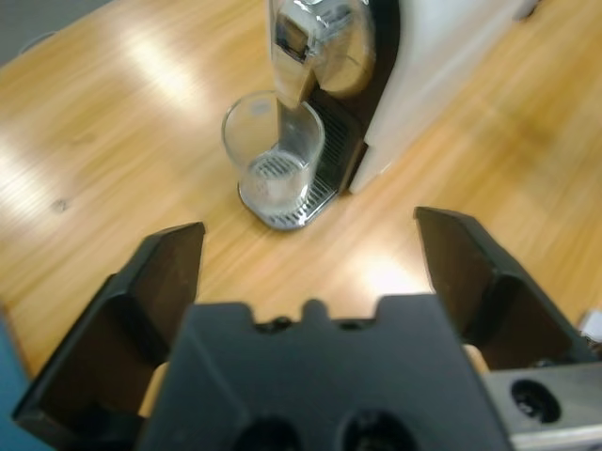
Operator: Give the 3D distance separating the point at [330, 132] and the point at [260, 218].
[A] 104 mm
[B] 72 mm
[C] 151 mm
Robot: A
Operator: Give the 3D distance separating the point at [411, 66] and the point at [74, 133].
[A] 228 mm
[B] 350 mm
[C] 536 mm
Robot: B
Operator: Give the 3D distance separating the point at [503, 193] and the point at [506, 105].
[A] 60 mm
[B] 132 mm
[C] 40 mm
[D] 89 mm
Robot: B
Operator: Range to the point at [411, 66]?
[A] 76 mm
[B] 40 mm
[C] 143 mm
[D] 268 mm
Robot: C
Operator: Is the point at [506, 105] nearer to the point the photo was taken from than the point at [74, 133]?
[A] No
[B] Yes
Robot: A
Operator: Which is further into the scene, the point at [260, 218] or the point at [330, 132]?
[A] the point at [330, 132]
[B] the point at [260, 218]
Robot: B
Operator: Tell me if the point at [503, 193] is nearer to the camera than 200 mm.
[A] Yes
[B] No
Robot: B
